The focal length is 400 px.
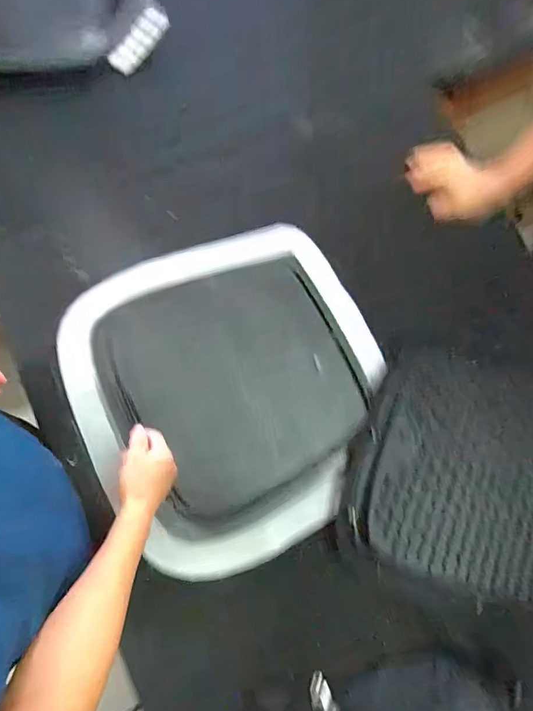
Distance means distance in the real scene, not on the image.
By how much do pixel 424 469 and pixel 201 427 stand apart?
0.387 metres

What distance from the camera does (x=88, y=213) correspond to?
1.005 meters

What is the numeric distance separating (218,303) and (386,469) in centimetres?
41.4

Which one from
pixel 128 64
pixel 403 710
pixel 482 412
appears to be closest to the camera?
pixel 403 710

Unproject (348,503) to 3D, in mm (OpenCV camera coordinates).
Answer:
(131, 253, 652)

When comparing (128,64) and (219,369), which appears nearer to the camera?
(219,369)

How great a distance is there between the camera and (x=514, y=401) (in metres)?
0.739

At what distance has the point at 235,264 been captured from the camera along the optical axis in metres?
0.757

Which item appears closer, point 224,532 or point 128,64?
point 224,532

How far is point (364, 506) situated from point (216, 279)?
18.59 inches

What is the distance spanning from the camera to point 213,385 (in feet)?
2.488

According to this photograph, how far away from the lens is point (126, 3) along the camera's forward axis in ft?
2.910

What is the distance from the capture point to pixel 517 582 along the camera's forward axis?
64.1cm

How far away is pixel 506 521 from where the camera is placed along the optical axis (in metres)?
0.673

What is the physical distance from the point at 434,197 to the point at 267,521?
27.64 inches

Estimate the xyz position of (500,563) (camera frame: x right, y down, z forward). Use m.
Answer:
(0.364, 0.339, 0.646)

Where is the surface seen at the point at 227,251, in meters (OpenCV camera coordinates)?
(-0.079, -0.180, 0.760)

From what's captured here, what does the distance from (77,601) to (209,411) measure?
1.365 ft

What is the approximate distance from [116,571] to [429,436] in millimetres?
522

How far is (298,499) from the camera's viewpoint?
25.99 inches

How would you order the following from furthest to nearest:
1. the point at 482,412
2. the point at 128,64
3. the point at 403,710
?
1. the point at 128,64
2. the point at 482,412
3. the point at 403,710

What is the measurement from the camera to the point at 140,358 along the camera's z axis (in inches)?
29.31

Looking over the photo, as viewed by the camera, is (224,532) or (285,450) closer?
(224,532)
